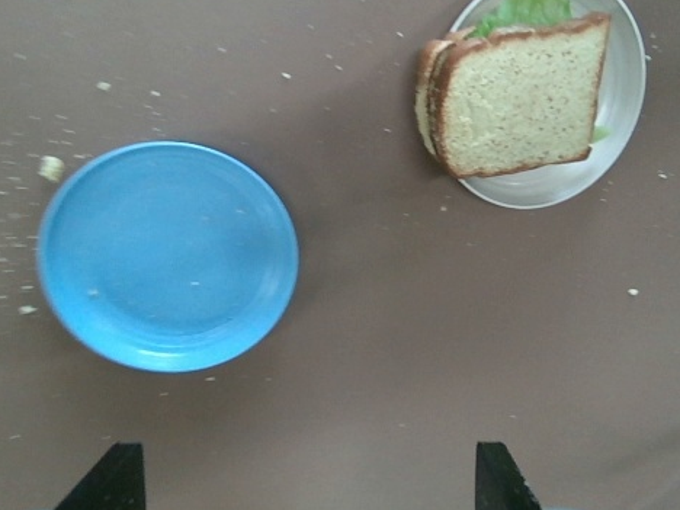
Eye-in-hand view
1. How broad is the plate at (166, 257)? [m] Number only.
0.200
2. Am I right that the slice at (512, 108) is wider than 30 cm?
No
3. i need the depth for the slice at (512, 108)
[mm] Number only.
425
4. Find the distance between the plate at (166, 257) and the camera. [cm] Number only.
46.9
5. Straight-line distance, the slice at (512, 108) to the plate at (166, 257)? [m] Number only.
0.301
